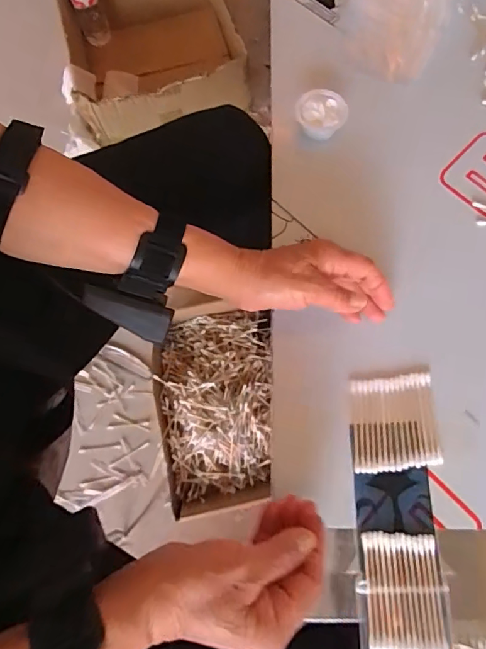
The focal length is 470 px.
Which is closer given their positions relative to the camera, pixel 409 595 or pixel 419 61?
pixel 409 595

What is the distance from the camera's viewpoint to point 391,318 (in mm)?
428

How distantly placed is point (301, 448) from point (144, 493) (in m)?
0.474

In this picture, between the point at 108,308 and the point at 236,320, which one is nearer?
the point at 108,308

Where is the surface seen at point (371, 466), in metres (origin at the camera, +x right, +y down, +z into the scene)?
(0.105, 0.106, 0.400)

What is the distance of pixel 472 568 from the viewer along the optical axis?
38.6 centimetres

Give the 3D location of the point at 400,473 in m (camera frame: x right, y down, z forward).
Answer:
(0.128, 0.111, 0.401)

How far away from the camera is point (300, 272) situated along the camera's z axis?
34.9 cm

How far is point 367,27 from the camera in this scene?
491 millimetres

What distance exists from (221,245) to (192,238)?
2.5 centimetres

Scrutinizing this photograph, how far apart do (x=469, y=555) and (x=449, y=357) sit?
0.483ft

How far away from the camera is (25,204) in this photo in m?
0.301

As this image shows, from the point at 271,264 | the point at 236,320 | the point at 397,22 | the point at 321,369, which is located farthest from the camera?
the point at 236,320

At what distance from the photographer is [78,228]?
31.8 cm

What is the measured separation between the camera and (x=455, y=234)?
0.441 meters

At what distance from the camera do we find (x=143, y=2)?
1.058 meters

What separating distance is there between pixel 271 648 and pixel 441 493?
6.86 inches

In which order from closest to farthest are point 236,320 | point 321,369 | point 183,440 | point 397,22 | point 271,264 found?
point 271,264 < point 321,369 < point 397,22 < point 183,440 < point 236,320

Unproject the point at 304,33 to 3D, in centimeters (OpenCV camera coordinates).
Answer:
(7.6, -36.2, 51.2)

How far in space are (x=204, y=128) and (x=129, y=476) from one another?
0.601m

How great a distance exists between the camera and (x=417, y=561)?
0.385 m

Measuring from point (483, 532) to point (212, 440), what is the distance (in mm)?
455
